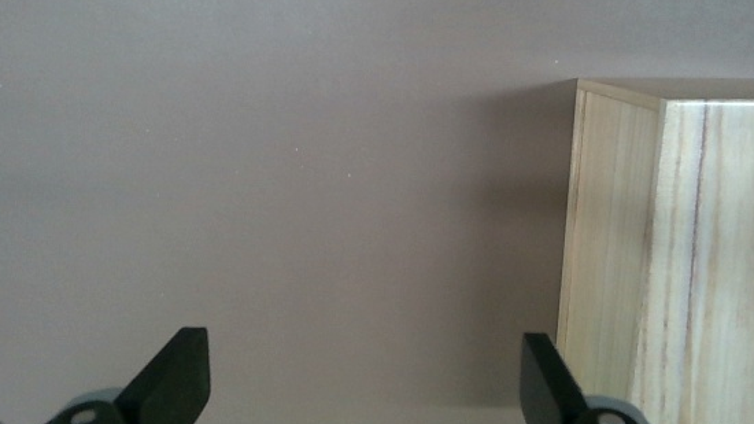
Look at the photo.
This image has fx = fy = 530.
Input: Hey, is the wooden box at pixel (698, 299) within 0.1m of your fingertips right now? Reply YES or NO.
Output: NO
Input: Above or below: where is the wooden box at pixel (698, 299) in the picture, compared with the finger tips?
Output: above
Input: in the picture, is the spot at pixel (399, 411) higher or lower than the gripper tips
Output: lower
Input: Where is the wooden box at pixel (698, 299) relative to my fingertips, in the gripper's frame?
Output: right by 0.234m, then down by 0.061m, then forward by 0.227m
